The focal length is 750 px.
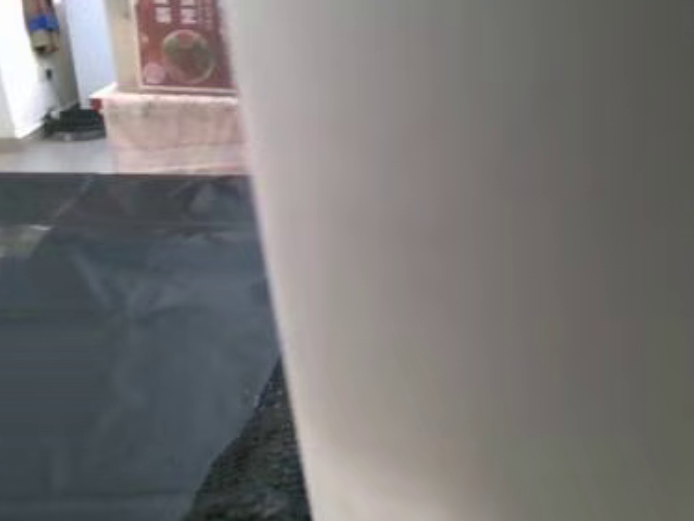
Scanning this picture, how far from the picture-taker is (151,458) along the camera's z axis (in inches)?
16.41

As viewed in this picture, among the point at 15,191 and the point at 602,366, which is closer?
the point at 602,366

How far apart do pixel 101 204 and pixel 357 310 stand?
30.34 inches

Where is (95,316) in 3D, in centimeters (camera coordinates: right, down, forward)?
(-18.0, 4.1, 56.9)

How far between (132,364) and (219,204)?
308mm

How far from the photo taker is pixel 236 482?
0.077 metres

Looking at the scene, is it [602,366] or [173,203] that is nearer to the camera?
[602,366]

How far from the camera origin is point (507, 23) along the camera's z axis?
4.7cm

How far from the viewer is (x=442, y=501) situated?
2.40 inches

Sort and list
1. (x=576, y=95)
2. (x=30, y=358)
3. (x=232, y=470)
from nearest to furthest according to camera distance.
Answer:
(x=576, y=95)
(x=232, y=470)
(x=30, y=358)

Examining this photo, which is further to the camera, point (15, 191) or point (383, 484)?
point (15, 191)

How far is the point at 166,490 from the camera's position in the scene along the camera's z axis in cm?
39.3

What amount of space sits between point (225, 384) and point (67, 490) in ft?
0.375

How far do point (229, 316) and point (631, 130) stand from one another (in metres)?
0.532

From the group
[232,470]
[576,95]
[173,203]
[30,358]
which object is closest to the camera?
[576,95]

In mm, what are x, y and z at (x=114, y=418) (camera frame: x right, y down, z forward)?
(-133, 92, 451)

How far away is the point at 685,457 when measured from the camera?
5.3cm

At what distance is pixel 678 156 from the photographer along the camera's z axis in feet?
0.152

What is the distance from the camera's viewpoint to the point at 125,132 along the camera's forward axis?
51.31 inches

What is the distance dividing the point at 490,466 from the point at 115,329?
1.715 ft

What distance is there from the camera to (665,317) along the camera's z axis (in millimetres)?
50

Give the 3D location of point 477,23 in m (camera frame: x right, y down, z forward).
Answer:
(0.009, -0.015, 0.048)

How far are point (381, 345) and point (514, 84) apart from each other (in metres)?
0.023
